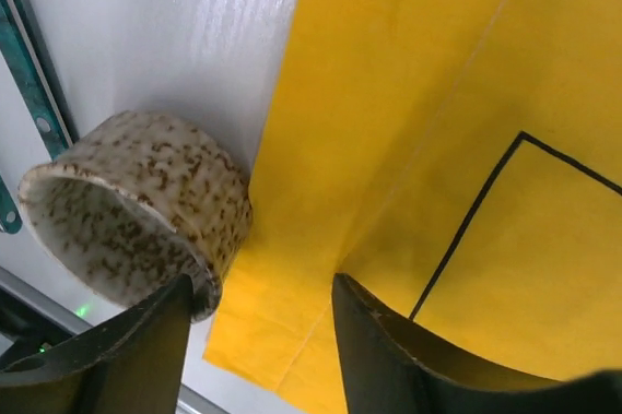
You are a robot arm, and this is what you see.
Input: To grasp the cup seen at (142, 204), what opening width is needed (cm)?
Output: Around 6.4 cm, I'd say.
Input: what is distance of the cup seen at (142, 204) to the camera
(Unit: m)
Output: About 0.112 m.
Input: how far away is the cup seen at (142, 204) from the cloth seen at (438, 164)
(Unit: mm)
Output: My estimate is 76 mm.
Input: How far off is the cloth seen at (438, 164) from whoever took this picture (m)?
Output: I'd estimate 0.106 m.
